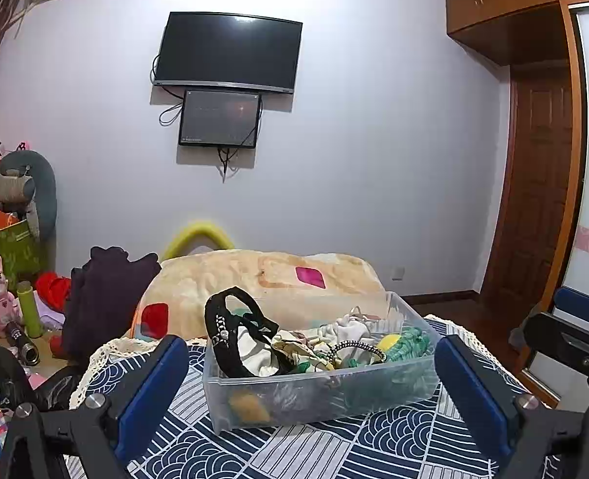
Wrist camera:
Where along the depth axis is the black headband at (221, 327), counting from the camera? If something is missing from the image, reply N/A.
~25.1 centimetres.
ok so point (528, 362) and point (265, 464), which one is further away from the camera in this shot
Point (528, 362).
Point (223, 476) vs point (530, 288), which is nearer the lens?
Point (223, 476).
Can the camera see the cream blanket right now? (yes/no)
Yes.
